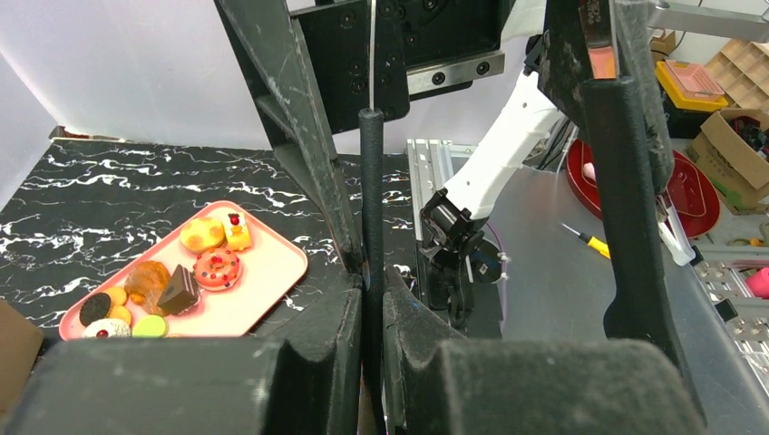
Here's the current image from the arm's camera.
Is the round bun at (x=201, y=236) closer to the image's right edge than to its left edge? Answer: no
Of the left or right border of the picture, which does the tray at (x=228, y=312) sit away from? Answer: right
